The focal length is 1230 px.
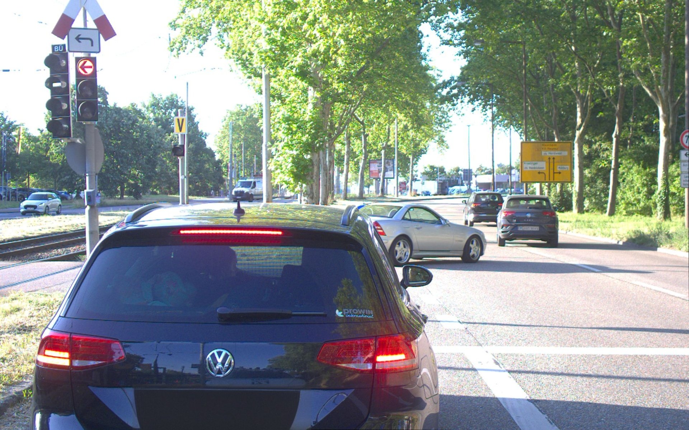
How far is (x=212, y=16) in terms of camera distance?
62.3 m

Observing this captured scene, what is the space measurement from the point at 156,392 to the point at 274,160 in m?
38.2

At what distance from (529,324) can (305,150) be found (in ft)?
88.6

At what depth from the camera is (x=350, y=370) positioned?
15.5 ft

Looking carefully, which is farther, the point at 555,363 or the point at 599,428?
the point at 555,363

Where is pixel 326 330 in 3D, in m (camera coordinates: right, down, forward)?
(-0.06, 0.46, 4.76)

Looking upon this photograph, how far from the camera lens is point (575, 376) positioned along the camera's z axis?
33.6 feet

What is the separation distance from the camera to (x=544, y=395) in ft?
30.5

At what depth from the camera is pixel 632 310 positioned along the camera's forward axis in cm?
1626

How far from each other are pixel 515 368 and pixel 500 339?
205cm

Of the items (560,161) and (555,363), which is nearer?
(555,363)

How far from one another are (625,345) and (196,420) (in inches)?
331

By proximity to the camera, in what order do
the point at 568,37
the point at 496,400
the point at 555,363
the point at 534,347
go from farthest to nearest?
the point at 568,37
the point at 534,347
the point at 555,363
the point at 496,400

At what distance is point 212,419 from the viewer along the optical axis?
4790 mm

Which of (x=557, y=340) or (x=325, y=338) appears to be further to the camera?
(x=557, y=340)

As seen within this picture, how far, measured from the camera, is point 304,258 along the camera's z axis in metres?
5.09

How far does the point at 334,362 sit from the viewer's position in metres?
4.78

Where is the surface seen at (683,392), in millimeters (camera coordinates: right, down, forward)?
(2656, 1409, 9575)

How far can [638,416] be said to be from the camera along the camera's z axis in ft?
27.8

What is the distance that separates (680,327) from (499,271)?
32.1ft

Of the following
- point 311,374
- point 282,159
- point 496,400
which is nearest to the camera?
point 311,374

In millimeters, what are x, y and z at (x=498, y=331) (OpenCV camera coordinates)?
(1705, 1312, 13426)

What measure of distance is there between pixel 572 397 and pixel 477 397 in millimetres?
781
